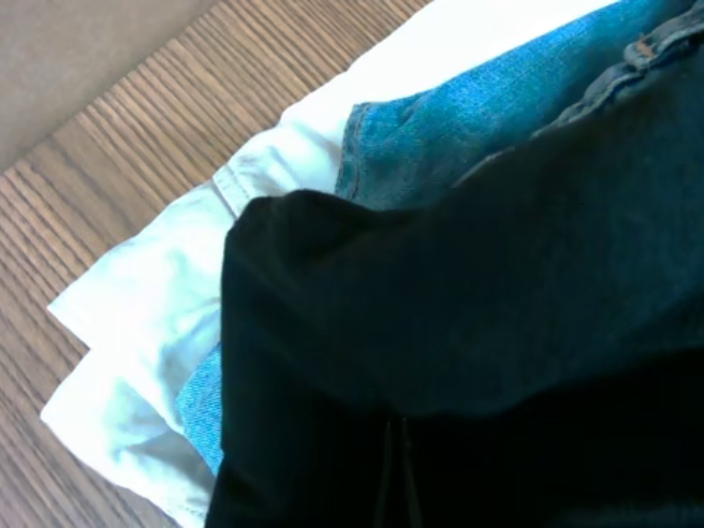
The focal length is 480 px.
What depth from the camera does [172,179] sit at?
8.15 inches

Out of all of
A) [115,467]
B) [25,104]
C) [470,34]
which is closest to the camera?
[115,467]

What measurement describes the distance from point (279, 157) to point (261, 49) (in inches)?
2.94

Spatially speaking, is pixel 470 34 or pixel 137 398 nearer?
pixel 137 398

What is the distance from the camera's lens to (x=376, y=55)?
178mm

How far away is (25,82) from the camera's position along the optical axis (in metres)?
0.20

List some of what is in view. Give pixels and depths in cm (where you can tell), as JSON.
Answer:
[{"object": "black fabric", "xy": [559, 323]}, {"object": "white cloth", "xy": [150, 295], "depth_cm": 15.2}]

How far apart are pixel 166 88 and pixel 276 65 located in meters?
0.05

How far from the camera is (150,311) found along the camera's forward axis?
0.15 meters

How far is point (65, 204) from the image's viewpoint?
0.21 m

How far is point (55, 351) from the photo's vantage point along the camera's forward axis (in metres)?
0.20

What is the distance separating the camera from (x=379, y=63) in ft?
0.58

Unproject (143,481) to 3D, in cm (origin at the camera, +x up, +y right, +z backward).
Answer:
(-6.5, -6.2, -14.7)

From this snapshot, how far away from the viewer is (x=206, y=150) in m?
0.21

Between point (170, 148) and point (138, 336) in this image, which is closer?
point (138, 336)

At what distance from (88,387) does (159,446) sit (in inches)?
1.09

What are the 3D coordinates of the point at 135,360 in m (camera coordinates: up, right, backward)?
(-0.029, -0.064, -0.148)
